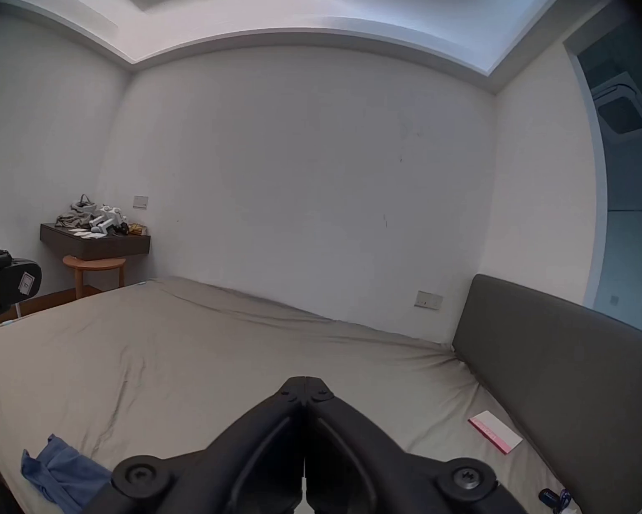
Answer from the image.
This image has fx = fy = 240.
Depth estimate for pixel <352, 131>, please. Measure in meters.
Estimated at 1.34 m.

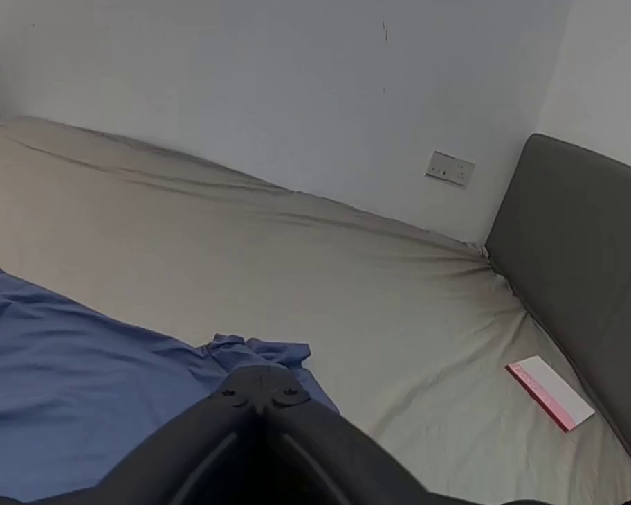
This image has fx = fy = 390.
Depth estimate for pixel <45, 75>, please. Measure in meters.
Estimated at 1.22 m.

